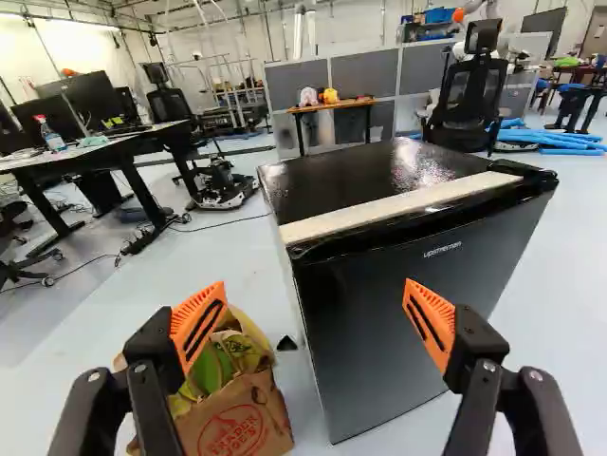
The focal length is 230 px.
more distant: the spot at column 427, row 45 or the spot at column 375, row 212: the spot at column 427, row 45
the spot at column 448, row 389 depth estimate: 31.4 inches
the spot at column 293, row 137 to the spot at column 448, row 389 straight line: 129.1 inches
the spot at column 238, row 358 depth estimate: 31.5 inches
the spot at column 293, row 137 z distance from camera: 129.4 inches
